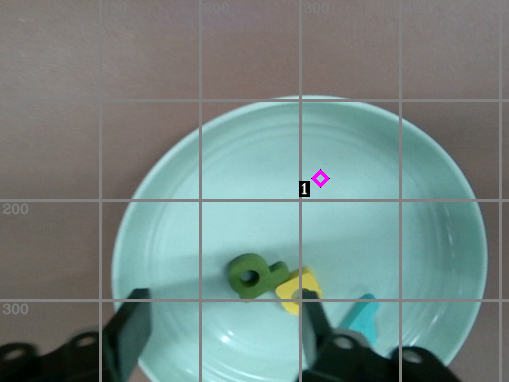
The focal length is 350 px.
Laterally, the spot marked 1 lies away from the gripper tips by 5 centimeters to the right.
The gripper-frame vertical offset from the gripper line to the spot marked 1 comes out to 6 centimeters up.
